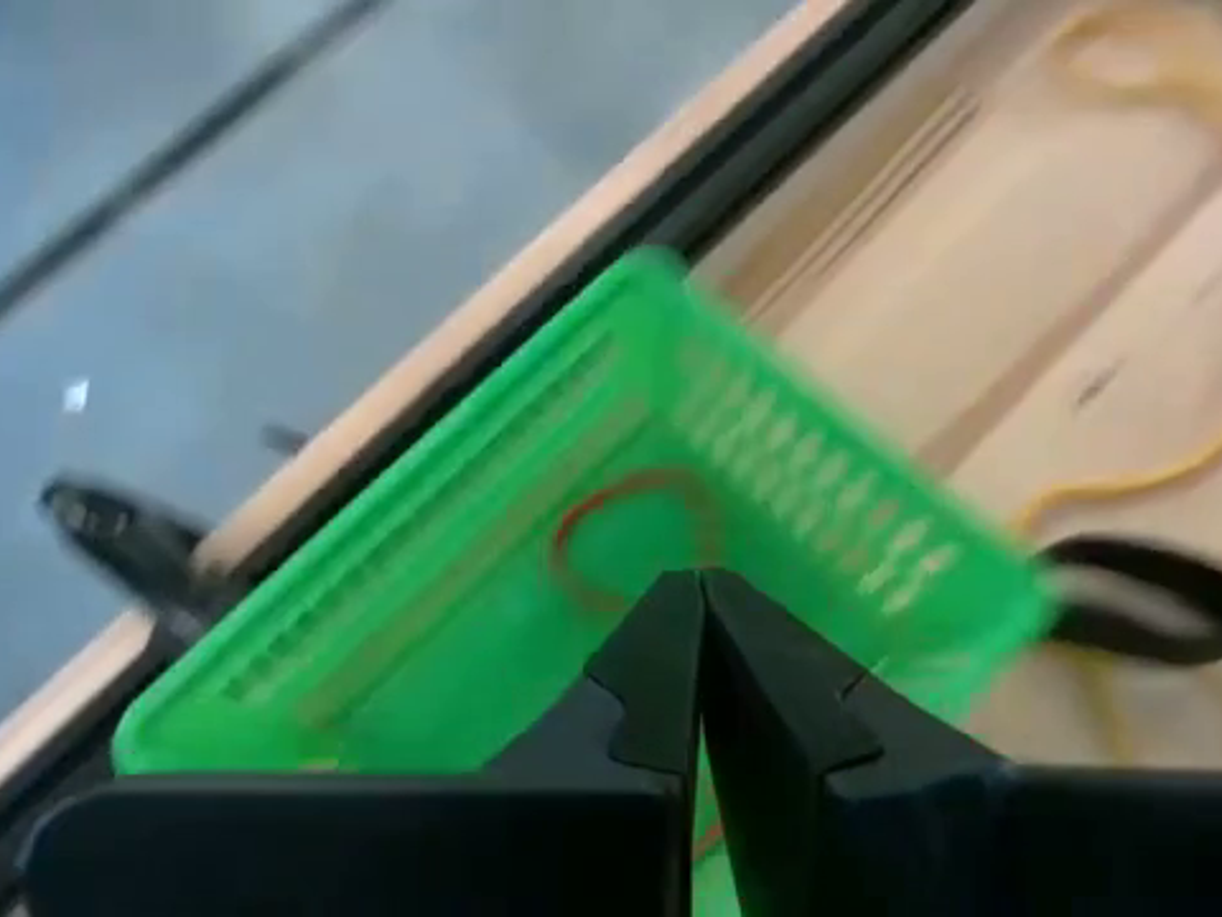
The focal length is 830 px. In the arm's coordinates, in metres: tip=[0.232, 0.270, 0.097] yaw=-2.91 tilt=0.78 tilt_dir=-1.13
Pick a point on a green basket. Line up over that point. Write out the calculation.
Green basket: at (411, 638)
Going straight down, the gripper lands at: (753, 707)
Gap right in the image ≈ -0.086 m
Gap up in the image ≈ 0.018 m
Image right, in the arm's axes = (cos(yaw), sin(yaw)) = (cos(-2.91), sin(-2.91)) = (-0.973, -0.230)
Image up, in the arm's axes = (-sin(yaw), cos(yaw)) = (0.230, -0.973)
Move = gap right × image right + gap up × image up = -0.086 × (-0.973, -0.230) + 0.018 × (0.230, -0.973) = (0.088, 0.002) m
New position = tip + move = (0.232, 0.270) + (0.088, 0.002) = (0.320, 0.272) m
Length of the move = √(0.088² + 0.002²) = 0.088 m
Lined up before moving (within 0.02 m)? 0.088 ≥ 0.02, so no
